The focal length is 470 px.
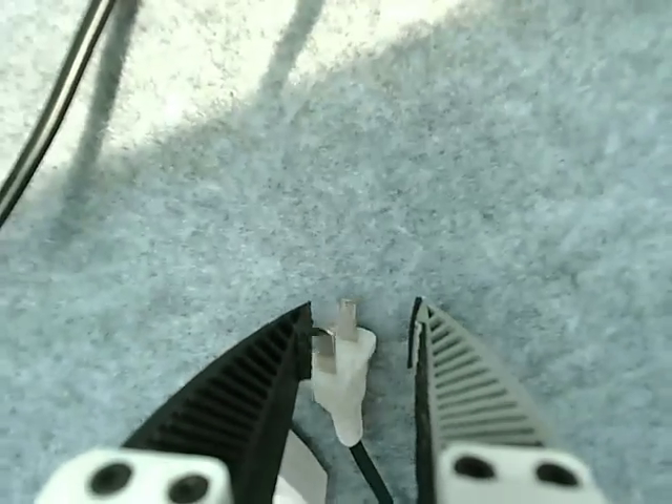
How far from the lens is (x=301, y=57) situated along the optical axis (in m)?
0.108

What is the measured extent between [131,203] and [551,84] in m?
0.108

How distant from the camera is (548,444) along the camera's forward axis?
0.078 metres

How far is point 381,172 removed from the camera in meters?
0.121

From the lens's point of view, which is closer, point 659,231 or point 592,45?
point 592,45

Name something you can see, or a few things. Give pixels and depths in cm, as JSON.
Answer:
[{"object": "white two-prong plug", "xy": [340, 369], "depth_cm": 14.1}]

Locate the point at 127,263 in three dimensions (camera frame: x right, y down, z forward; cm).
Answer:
(-5.8, 0.3, 13.4)

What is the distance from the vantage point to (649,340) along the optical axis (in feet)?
0.468

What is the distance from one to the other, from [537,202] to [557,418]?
0.080m

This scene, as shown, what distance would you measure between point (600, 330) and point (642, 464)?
0.216 ft

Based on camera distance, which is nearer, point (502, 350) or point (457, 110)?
point (457, 110)

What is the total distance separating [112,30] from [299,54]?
4.2 cm

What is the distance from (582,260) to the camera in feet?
0.429

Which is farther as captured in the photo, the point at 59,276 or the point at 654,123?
the point at 59,276

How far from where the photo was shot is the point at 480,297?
137mm

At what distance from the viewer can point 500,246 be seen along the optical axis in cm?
12.9

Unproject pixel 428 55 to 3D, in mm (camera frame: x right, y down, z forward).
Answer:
(21, -45, 108)

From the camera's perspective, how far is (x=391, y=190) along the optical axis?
0.402 feet
